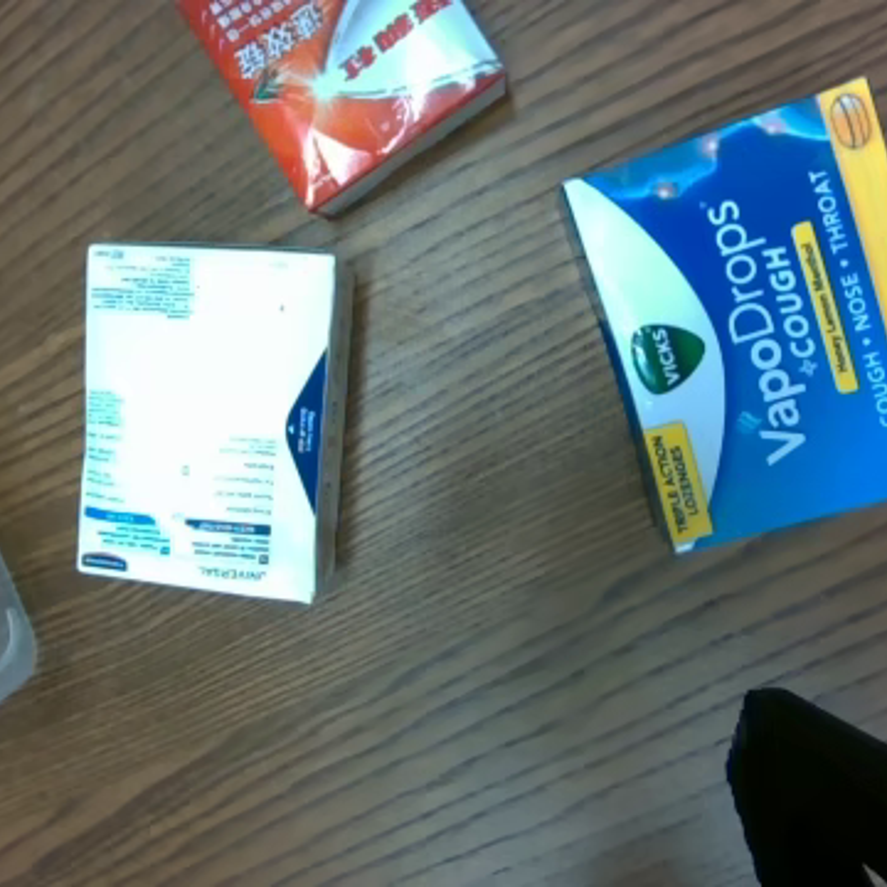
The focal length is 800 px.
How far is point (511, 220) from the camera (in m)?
0.257
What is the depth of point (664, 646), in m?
0.262
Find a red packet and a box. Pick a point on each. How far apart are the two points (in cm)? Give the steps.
Red packet: pixel (360, 75), depth ≈ 23.3 cm
Box: pixel (745, 237), depth ≈ 21.8 cm
Difference across the image ≈ 11.7 cm
Depth difference = 23.3 - 21.8 = 1.5 cm
Distance = √(difference across the image² + depth difference²) = √(11.7² + 1.5²) = 11.8 cm
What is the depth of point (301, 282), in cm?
24.0
